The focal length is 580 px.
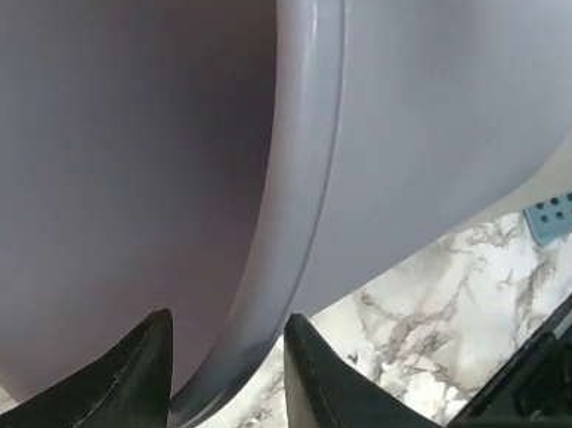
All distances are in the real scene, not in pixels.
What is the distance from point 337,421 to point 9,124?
198mm

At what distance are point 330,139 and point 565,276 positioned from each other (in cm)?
61.2

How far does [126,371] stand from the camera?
9.8cm

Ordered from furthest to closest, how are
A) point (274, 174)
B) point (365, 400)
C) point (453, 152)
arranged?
1. point (453, 152)
2. point (274, 174)
3. point (365, 400)

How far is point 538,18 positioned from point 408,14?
10.8 cm

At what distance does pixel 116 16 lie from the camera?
0.215m

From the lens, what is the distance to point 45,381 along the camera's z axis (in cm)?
19.4

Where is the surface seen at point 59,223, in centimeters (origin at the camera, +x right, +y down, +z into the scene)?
(-8.8, 0.4, 22.2)

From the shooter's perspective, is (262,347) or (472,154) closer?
(262,347)

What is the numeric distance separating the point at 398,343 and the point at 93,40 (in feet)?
1.057

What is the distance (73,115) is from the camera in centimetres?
22.7

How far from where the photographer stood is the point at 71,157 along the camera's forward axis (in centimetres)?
22.7

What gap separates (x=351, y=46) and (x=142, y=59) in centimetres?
13.2

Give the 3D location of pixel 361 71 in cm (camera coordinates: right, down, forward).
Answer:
(1.5, -2.9, 12.0)

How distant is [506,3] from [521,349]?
44.7 cm

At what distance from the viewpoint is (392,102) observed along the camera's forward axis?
0.137 m

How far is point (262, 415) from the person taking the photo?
0.352 m

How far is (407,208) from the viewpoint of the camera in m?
0.174

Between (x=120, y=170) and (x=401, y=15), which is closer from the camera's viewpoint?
(x=401, y=15)

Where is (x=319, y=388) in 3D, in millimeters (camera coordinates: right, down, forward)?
(5, 28, 91)

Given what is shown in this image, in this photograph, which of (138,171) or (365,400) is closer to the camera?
(365,400)

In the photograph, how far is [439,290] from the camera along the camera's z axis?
1.620ft

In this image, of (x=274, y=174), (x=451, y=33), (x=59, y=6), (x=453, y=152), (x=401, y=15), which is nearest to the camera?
(x=274, y=174)
